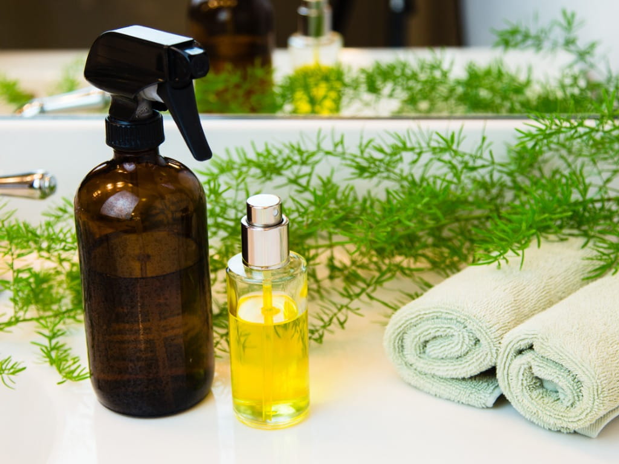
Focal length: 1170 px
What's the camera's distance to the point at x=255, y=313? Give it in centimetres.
65.0 cm

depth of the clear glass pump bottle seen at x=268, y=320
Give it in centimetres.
64.8 cm

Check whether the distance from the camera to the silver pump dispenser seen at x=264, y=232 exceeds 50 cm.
yes

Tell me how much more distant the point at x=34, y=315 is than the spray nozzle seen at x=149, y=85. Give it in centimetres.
18.4 cm

